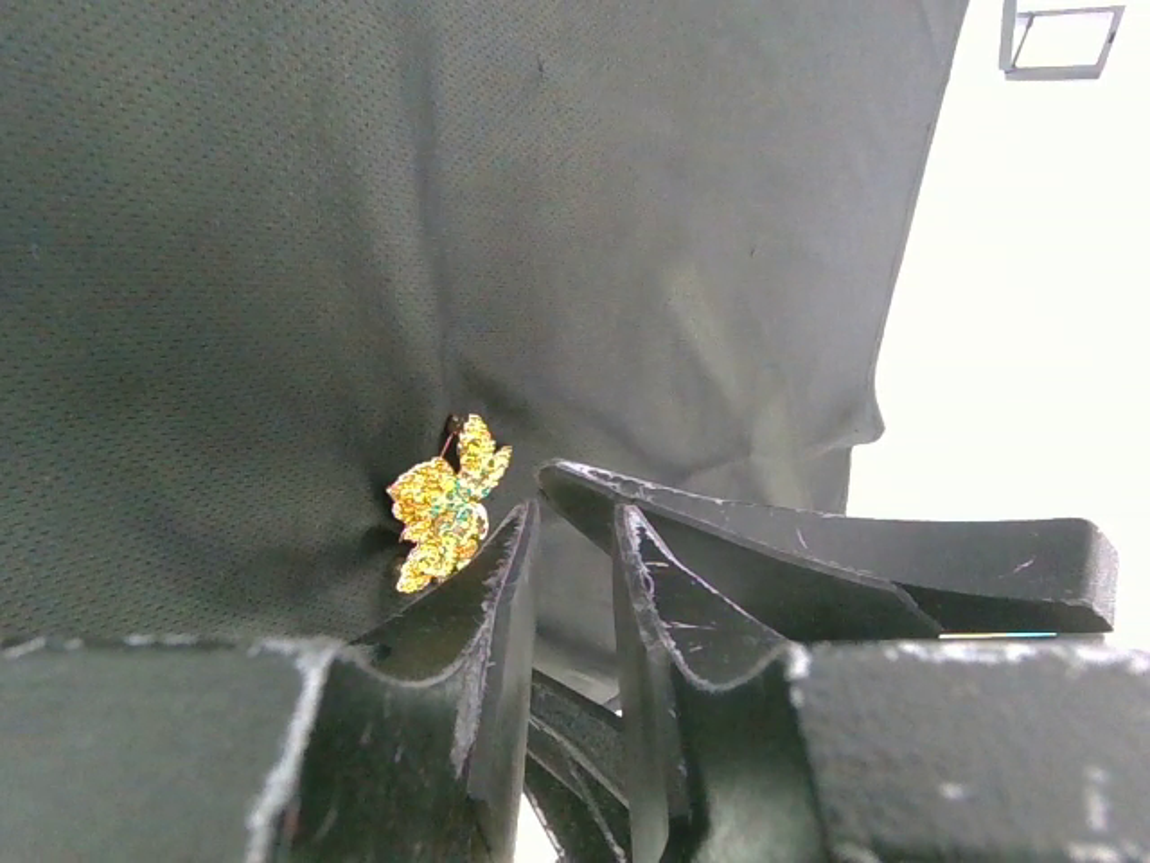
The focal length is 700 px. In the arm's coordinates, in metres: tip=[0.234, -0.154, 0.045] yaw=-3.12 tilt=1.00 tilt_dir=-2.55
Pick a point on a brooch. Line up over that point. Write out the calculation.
Brooch: pixel (441, 511)
Spot straight below the gripper: (456, 458)
Gap right in the image ≈ -0.007 m
Gap up in the image ≈ -0.012 m
Image right, in the arm's axes = (cos(yaw), sin(yaw)) = (cos(-3.12), sin(-3.12)) = (-1.000, -0.022)
Image up, in the arm's axes = (-sin(yaw), cos(yaw)) = (0.022, -1.000)
Move = gap right × image right + gap up × image up = -0.007 × (-1.000, -0.022) + (-0.012) × (0.022, -1.000) = (0.007, 0.012) m
Target = tip + move = (0.234, -0.154) + (0.007, 0.012) = (0.241, -0.142) m
Distance to move = √(0.007² + 0.012²) = 0.014 m
Lined up already (within 0.02 m)? 0.014 < 0.02, so yes
